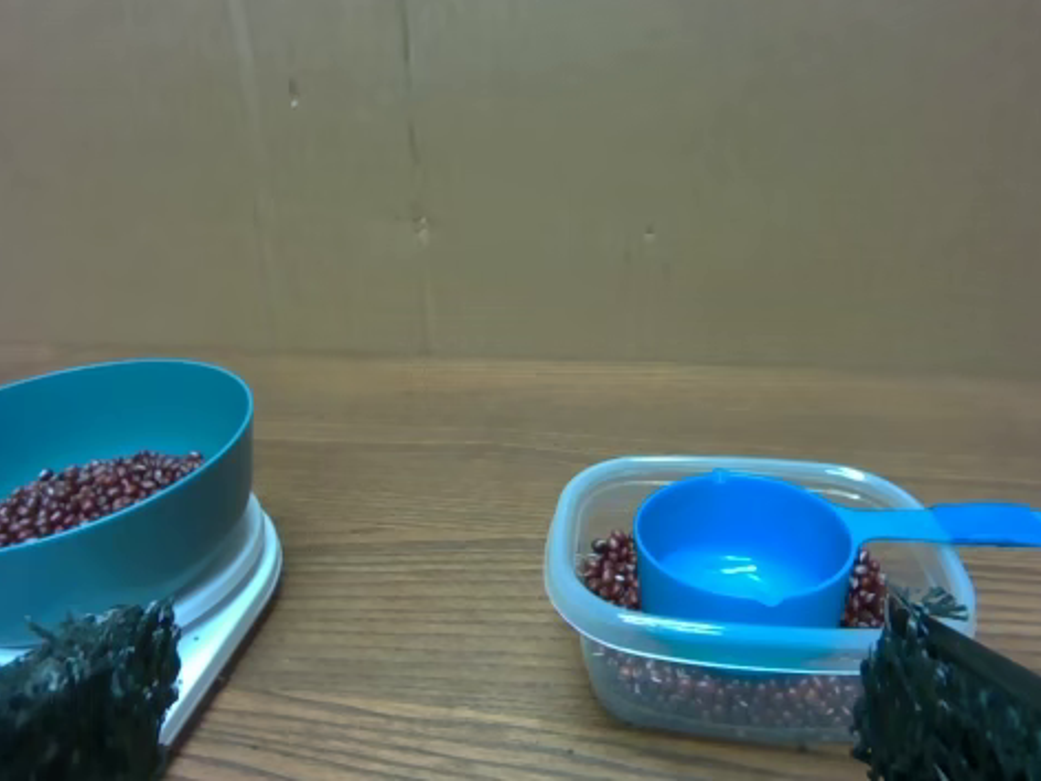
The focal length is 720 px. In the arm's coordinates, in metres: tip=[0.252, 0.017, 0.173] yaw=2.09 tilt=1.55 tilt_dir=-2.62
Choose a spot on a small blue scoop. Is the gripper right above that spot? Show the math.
Small blue scoop: pixel (748, 546)
Going straight down, the gripper lands: below the image
Gap right in the image ≈ 0.094 m
Gap up in the image ≈ 0.189 m
Image right, in the arm's axes = (cos(yaw), sin(yaw)) = (cos(2.09), sin(2.09)) = (-0.496, 0.868)
Image up, in the arm's axes = (-sin(yaw), cos(yaw)) = (-0.868, -0.496)
Move = gap right × image right + gap up × image up = 0.094 × (-0.496, 0.868) + 0.189 × (-0.868, -0.496) = (-0.211, -0.012) m
New position = tip + move = (0.252, 0.017) + (-0.211, -0.012) = (0.041, 0.005) m
Distance to move = √((-0.211)² + (-0.012)²) = 0.211 m
Lined up (within 0.02 m)? 0.211 ≥ 0.02, so no
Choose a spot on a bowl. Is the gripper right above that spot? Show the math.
Bowl: pixel (106, 409)
Going straight down, the gripper lands: below the image
Gap right in the image ≈ -0.239 m
Gap up in the image ≈ 0.274 m
Image right, in the arm's axes = (cos(yaw), sin(yaw)) = (cos(2.09), sin(2.09)) = (-0.496, 0.868)
Image up, in the arm's axes = (-sin(yaw), cos(yaw)) = (-0.868, -0.496)
Move = gap right × image right + gap up × image up = -0.239 × (-0.496, 0.868) + 0.274 × (-0.868, -0.496) = (-0.119, -0.343) m
New position = tip + move = (0.252, 0.017) + (-0.119, -0.343) = (0.133, -0.326) m
Distance to move = √((-0.119)² + (-0.343)²) = 0.363 m
Lined up (within 0.02 m)? 0.363 ≥ 0.02, so no
